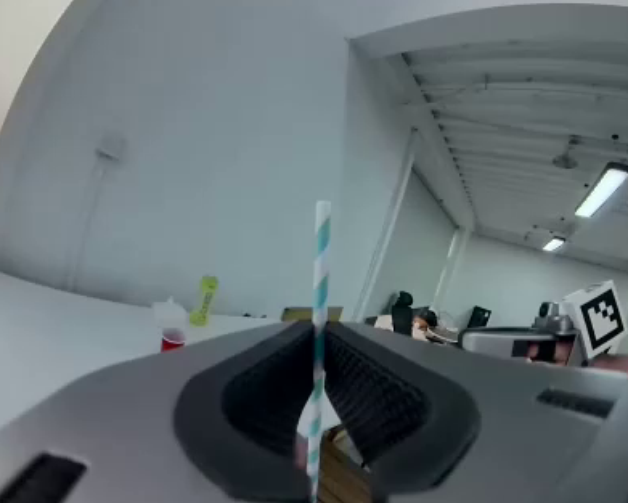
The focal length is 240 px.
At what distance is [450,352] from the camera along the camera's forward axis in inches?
3.31

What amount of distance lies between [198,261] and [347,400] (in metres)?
0.97

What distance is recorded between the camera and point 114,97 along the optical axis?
0.53 meters

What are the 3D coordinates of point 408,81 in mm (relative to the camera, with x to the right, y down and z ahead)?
(729, -1272, 1480)

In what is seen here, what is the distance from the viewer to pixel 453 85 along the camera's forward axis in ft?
4.80

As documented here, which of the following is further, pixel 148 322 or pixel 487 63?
pixel 487 63

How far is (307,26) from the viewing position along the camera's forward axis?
2.895 feet

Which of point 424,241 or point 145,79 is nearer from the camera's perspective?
point 145,79

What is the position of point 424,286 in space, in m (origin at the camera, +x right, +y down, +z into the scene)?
(2.040, 0.696, 4.303)

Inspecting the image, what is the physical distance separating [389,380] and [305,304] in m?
1.48

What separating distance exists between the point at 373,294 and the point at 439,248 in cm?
249.7

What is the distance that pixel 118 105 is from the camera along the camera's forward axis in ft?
1.78

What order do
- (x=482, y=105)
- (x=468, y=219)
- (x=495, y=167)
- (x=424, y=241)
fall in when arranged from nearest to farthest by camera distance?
(x=482, y=105) < (x=495, y=167) < (x=424, y=241) < (x=468, y=219)

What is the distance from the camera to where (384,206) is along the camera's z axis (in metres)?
1.93

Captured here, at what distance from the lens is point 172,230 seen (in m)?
0.83

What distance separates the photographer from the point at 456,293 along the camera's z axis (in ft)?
17.62

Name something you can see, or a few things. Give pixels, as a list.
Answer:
- straw (322, 283)

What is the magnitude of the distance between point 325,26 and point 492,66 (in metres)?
1.17
